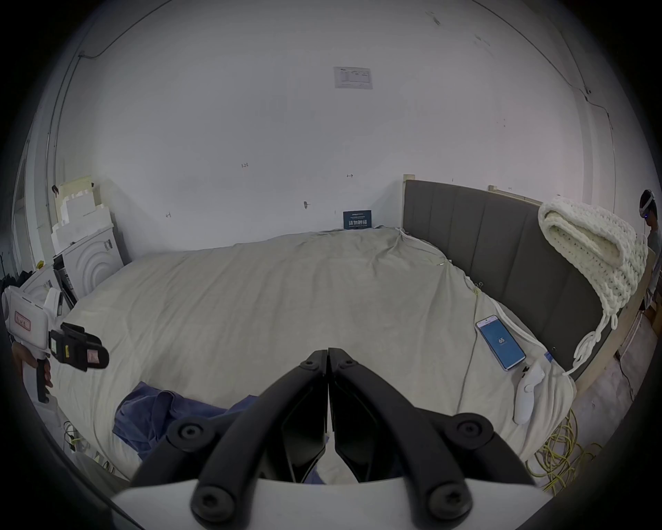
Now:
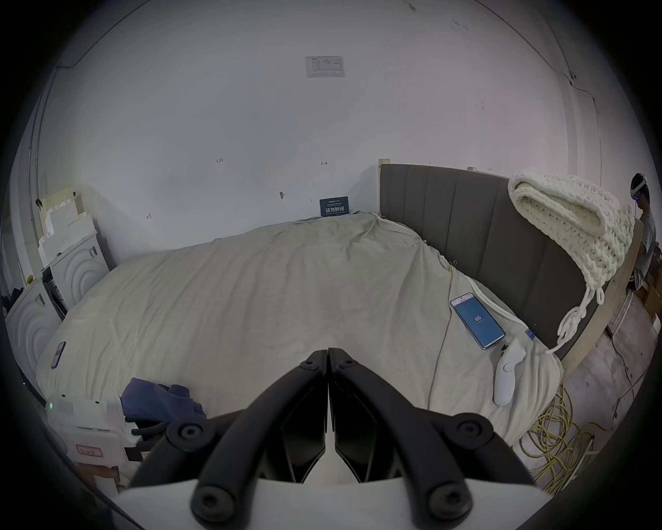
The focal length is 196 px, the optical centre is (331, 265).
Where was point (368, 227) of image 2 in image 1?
[392, 243]
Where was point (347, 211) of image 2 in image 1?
[369, 225]
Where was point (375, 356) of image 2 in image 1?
[406, 375]
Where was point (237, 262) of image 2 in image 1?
[260, 270]
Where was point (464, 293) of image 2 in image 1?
[489, 315]
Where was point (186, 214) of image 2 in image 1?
[207, 216]
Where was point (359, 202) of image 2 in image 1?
[382, 216]
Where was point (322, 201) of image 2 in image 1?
[345, 213]
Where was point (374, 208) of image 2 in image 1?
[397, 223]
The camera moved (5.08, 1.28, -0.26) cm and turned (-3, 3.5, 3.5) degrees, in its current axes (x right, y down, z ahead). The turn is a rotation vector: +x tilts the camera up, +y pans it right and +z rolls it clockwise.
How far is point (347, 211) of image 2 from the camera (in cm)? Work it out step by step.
Same point in image 1: (369, 225)
Lens distortion: small
Corrected for the turn = (369, 225) rotated by (3, -3.5, -3.5) degrees = (354, 213)
Disparity in x = 354 - 347 = 7 px, too small to triangulate
Estimated depth ≈ 121.4 cm
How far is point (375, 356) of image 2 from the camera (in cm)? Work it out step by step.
Same point in image 1: (406, 375)
Lens distortion: too large to triangulate
Estimated depth ≈ 33.9 cm
